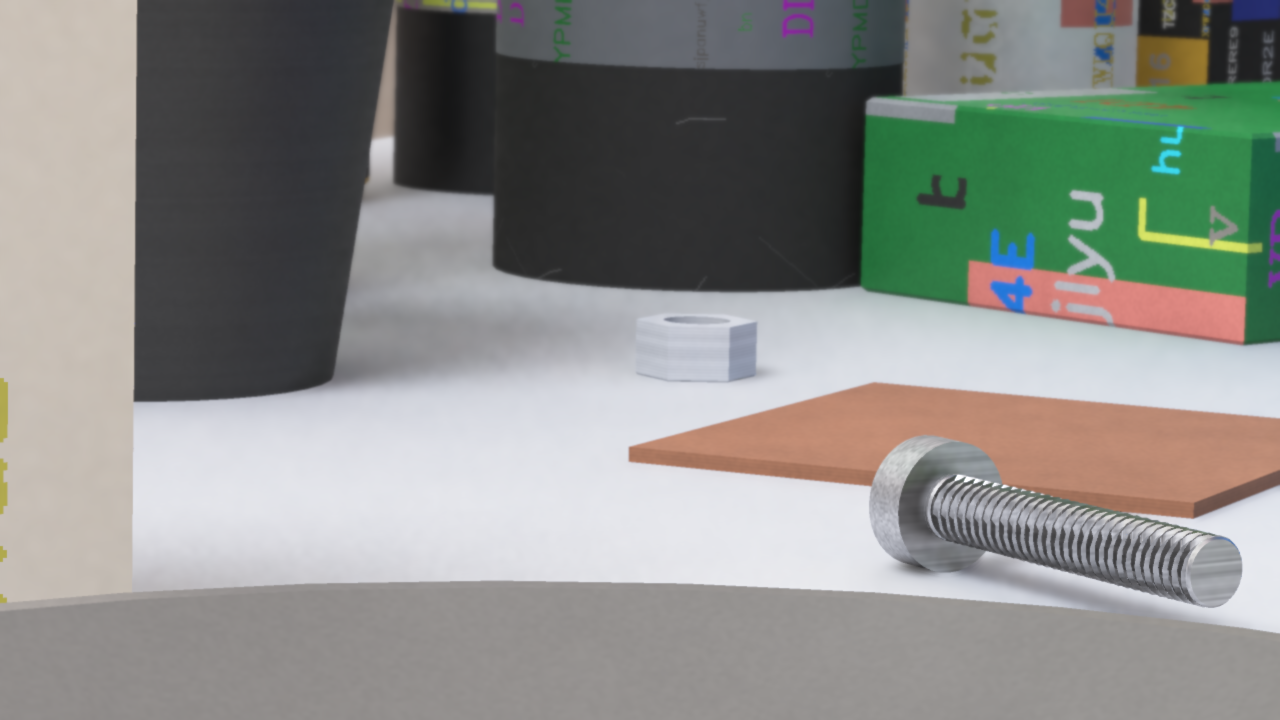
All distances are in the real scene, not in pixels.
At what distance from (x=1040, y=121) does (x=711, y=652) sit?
0.415 metres

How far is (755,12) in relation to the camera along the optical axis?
773 mm

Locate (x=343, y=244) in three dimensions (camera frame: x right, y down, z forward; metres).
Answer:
(-0.044, -0.017, 0.642)

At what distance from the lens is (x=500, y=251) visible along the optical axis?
80.5cm

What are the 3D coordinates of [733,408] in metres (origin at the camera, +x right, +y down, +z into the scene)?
(0.014, 0.007, 0.631)

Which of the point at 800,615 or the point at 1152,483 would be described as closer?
the point at 800,615

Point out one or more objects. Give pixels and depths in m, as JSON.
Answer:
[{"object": "bolt", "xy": [975, 515], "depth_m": 0.489}]

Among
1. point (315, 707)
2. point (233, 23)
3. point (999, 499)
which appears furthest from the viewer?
point (233, 23)

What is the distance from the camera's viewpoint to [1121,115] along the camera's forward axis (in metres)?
0.749

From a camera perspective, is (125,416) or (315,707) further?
(125,416)

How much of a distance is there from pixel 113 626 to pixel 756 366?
348 mm

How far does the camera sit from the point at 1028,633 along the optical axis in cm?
34.1

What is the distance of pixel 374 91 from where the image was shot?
0.643 metres

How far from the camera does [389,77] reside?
5.130m

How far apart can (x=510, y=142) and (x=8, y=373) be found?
16.80 inches

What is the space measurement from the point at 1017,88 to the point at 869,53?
81 millimetres

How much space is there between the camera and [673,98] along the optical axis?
0.774 m

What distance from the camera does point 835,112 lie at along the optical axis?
0.783 metres
